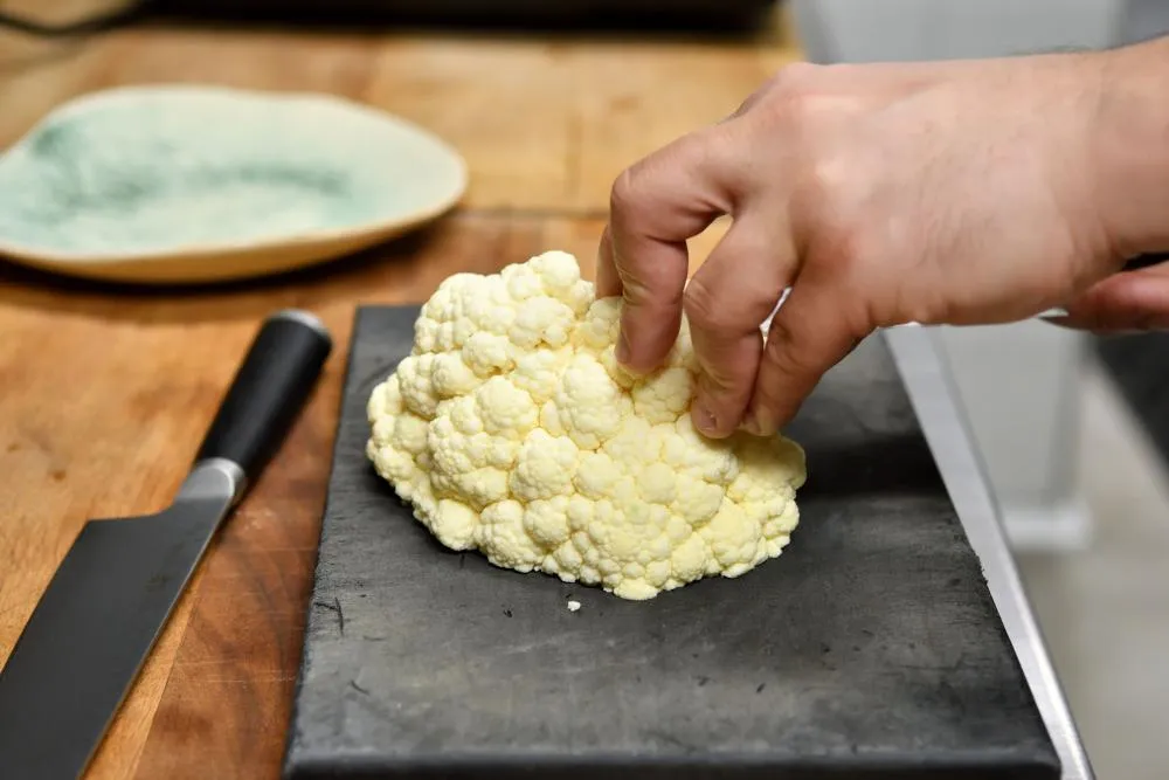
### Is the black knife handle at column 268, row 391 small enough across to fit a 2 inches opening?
Yes

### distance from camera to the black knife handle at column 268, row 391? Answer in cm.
59 centimetres

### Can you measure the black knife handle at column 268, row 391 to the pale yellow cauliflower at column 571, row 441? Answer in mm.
120 millimetres

